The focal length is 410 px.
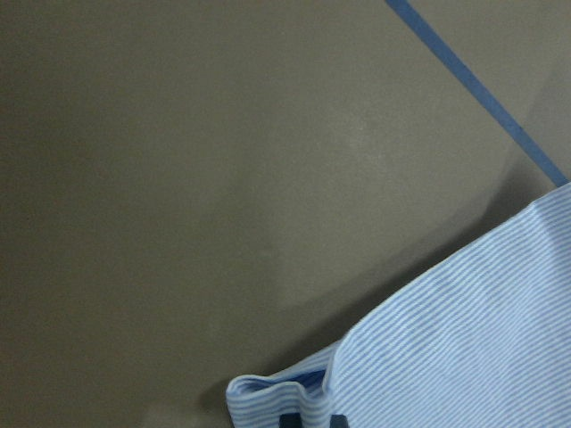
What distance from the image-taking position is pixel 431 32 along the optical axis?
0.221 metres

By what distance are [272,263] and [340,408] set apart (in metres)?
0.071

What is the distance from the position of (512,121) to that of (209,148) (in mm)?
184

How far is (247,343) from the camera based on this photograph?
178mm

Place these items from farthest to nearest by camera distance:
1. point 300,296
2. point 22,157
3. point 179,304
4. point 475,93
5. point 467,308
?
point 475,93
point 467,308
point 300,296
point 179,304
point 22,157

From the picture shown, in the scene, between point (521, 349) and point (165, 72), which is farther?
point (521, 349)

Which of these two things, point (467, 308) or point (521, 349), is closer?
point (467, 308)

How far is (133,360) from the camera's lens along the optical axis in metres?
0.160

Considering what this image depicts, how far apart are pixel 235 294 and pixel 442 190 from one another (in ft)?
0.410

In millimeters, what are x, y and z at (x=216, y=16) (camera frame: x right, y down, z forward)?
(-29, -84, 175)

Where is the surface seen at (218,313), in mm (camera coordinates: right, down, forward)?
(-28, 40, 173)

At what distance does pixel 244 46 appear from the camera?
180 mm

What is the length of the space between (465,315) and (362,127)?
0.109m

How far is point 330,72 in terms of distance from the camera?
0.646 ft

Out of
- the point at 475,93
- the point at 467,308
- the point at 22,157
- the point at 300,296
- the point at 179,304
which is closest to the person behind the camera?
the point at 22,157

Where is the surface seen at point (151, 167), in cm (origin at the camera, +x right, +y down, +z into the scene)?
(-5.3, -1.9, 16.3)

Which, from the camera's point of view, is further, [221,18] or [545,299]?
[545,299]

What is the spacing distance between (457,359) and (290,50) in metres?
0.173

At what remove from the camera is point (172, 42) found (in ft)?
0.549

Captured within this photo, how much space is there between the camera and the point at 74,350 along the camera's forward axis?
152 millimetres

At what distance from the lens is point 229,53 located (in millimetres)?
177

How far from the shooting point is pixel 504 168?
0.245 m

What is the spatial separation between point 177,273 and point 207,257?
0.014 m
